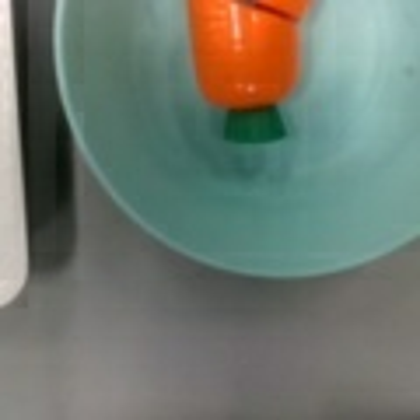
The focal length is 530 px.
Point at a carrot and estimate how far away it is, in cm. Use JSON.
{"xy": [246, 54], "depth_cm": 15.9}
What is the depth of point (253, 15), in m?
0.155
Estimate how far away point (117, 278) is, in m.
0.219
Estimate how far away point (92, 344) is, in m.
0.228
